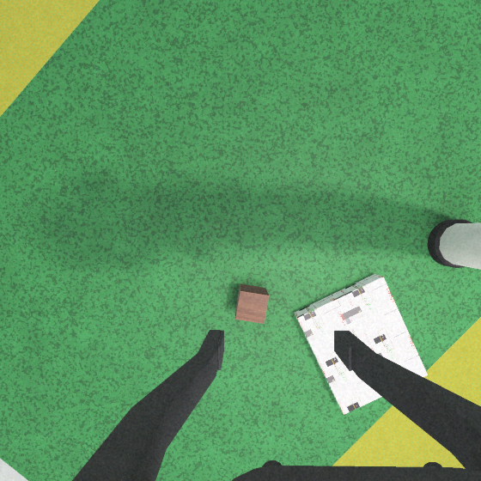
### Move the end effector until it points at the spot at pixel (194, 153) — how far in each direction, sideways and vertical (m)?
Left: 0.115 metres, up: 0.216 metres.

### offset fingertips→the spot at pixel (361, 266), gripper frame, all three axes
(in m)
Right: 0.201 metres, up: 0.004 metres, forward: 0.303 metres.

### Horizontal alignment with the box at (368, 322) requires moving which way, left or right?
Right.

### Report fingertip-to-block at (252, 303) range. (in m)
0.254 metres.

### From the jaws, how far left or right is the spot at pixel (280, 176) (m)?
Right: 0.044 metres.

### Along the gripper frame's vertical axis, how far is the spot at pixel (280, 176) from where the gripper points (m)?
Up: 0.174 metres.

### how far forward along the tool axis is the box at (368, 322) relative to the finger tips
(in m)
0.278 metres.

